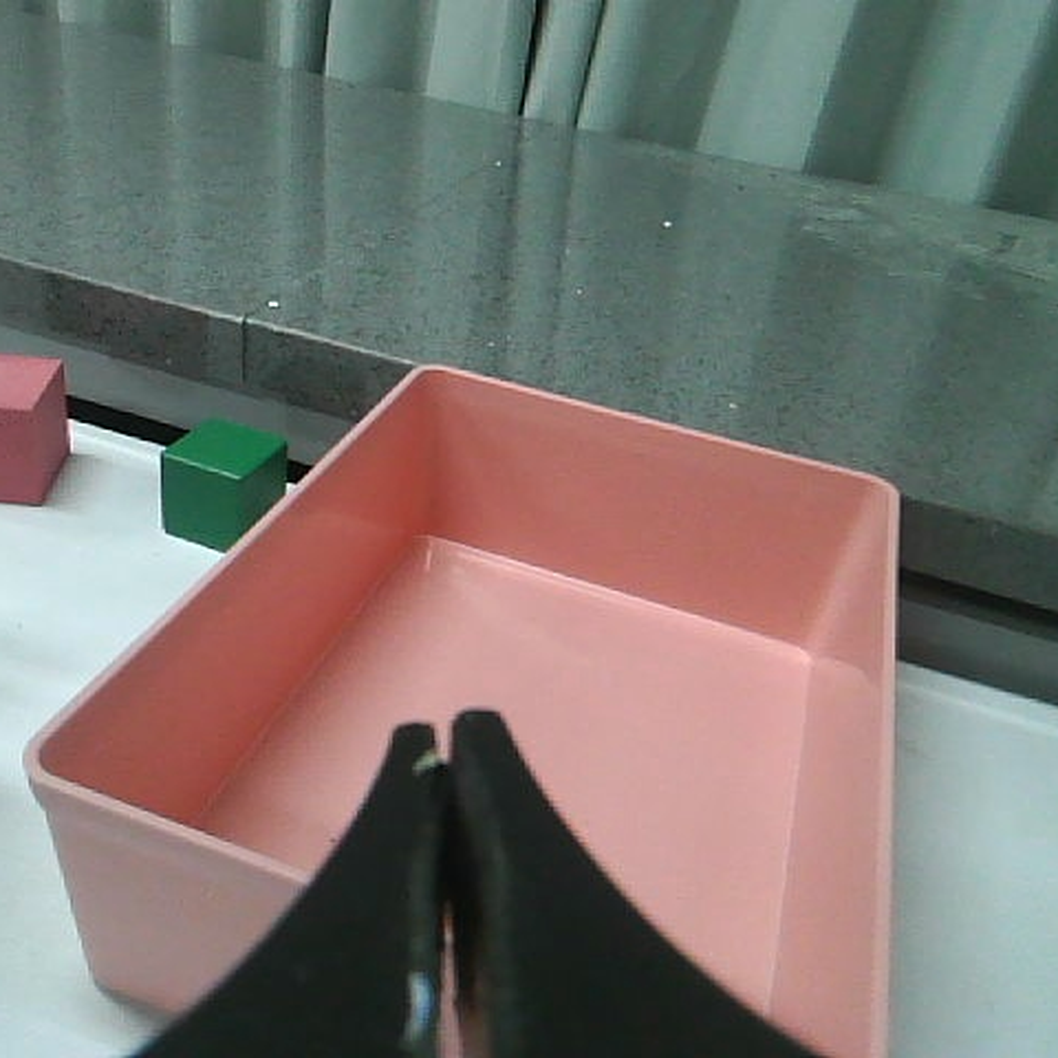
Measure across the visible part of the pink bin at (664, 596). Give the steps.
Real size ≈ 25.6 cm
Edge pixels: (105, 676), (890, 729)
Size in the image = √((890 − 105)² + (729 − 676)²) = 787 px
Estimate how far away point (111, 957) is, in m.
0.340
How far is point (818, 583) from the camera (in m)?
0.530
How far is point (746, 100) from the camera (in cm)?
109.4
